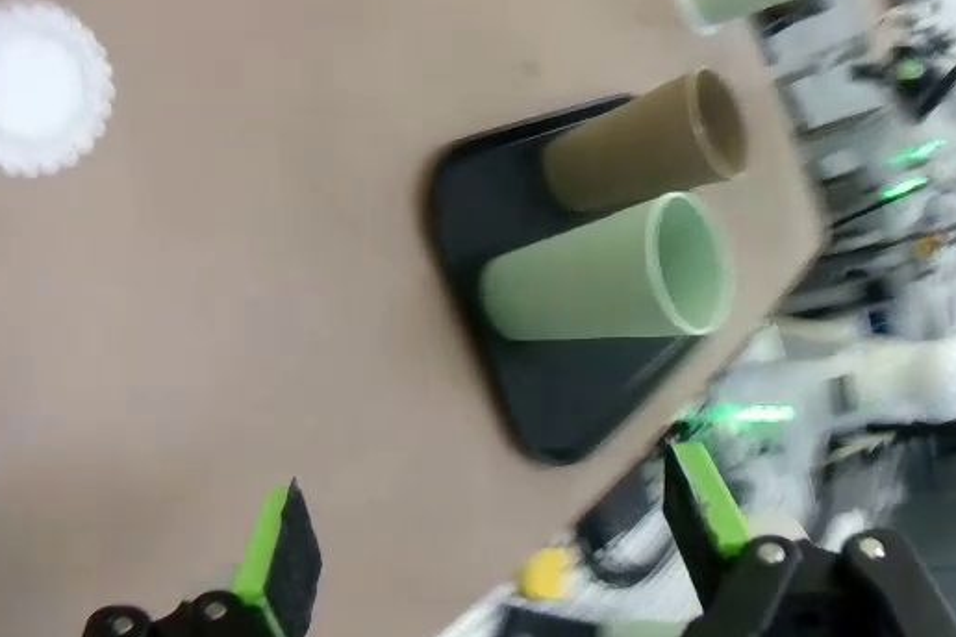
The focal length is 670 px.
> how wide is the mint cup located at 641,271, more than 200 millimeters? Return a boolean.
false
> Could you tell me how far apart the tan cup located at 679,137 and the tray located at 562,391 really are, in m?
About 0.216 meters.
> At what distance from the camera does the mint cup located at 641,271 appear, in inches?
The camera is 14.4 inches from the mint cup located at 641,271.
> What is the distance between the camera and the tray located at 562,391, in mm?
517 millimeters, roughly.
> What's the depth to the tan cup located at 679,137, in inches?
It's 17.7 inches away.
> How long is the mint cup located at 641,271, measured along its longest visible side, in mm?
close to 169 millimeters
